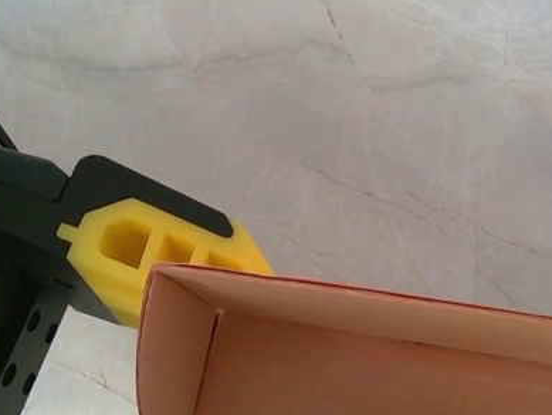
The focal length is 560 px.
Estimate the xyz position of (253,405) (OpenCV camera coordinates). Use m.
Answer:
(-0.004, 0.039, 0.106)

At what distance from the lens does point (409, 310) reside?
3.20 inches

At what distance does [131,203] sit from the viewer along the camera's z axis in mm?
128

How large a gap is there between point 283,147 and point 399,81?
5.8cm

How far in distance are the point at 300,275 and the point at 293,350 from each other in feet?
0.394

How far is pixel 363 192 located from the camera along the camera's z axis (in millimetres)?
234

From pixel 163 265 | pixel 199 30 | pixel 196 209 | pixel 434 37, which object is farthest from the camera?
pixel 199 30

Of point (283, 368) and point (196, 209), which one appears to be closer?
point (283, 368)

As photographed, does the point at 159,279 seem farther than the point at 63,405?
No

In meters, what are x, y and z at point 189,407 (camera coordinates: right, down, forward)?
(-0.017, 0.039, 0.106)

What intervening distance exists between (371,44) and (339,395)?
7.42 inches

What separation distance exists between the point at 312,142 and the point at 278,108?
2.4cm

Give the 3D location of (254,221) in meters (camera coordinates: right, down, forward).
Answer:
(-0.009, 0.006, 0.241)

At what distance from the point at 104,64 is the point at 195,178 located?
84 mm

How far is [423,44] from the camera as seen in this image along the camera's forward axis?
0.250 metres

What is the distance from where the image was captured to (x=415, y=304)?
0.078 m

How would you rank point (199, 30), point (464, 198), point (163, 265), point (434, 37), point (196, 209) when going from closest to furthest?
1. point (163, 265)
2. point (196, 209)
3. point (464, 198)
4. point (434, 37)
5. point (199, 30)

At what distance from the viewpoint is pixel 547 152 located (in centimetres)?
22.3

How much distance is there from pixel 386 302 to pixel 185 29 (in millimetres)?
234

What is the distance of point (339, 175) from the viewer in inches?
9.40

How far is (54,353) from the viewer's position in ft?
0.793

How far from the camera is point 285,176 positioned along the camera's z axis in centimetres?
24.4

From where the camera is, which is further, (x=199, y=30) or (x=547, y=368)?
(x=199, y=30)
